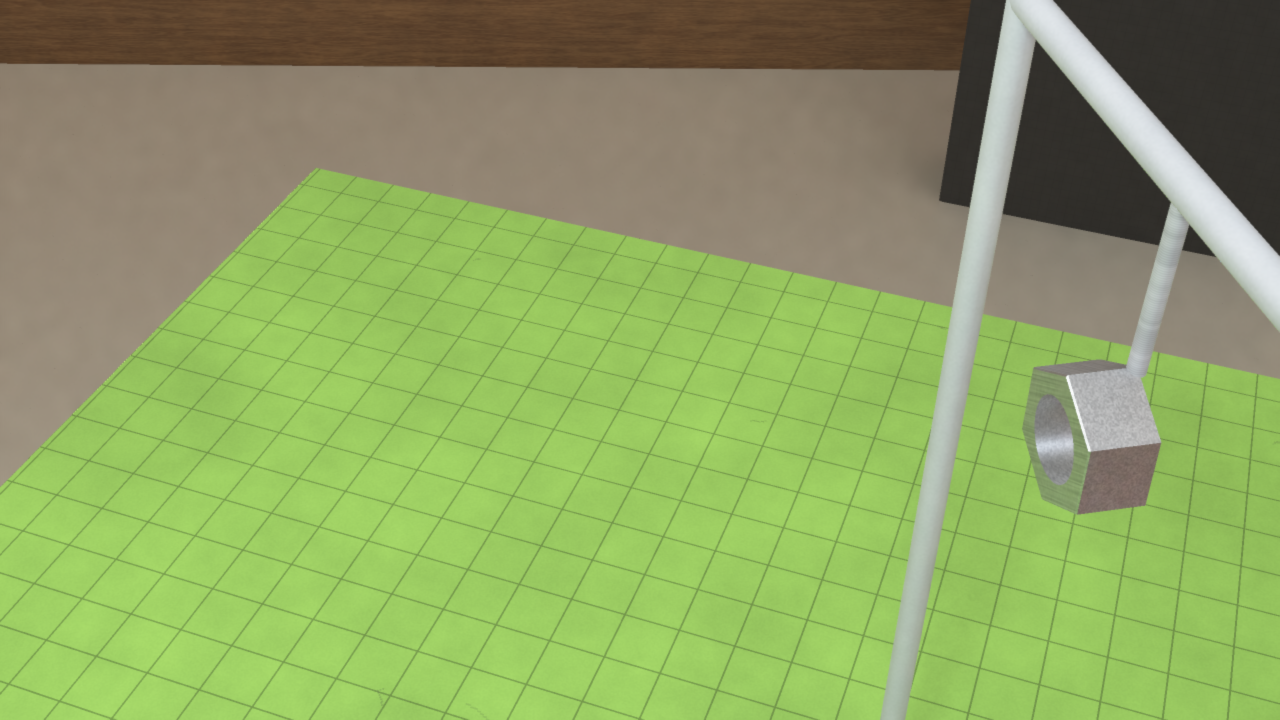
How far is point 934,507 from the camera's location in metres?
0.39

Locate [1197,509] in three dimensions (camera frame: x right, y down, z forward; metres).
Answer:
(0.219, 0.059, 0.605)

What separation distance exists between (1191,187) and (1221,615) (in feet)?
1.17

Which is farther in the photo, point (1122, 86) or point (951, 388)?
point (951, 388)

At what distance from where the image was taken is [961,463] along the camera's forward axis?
62.4 cm

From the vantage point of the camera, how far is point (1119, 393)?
0.28m

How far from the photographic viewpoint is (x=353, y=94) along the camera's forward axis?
2387mm

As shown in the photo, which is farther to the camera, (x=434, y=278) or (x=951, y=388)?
(x=434, y=278)

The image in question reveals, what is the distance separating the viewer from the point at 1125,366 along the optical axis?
11.07 inches

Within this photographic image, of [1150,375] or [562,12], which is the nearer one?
[1150,375]

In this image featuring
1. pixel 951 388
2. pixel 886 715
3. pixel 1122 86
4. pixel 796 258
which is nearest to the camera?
pixel 1122 86

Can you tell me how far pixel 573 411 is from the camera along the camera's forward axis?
25.43 inches

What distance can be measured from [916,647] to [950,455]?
7.3cm

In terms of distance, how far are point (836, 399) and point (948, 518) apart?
7.9cm

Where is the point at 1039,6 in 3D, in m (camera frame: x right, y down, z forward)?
(0.077, -0.068, 0.298)

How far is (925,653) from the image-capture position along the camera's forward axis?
547 millimetres

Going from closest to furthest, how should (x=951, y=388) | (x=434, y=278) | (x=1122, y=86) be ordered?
(x=1122, y=86) → (x=951, y=388) → (x=434, y=278)

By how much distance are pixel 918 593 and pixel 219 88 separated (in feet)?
7.11

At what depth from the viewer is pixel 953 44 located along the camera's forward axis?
2438mm

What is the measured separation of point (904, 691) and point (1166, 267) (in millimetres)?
209

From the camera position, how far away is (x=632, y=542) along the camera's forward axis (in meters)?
0.59

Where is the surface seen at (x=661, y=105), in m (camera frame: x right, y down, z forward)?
(0.033, -0.391, 2.372)

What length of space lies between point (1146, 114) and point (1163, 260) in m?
0.03
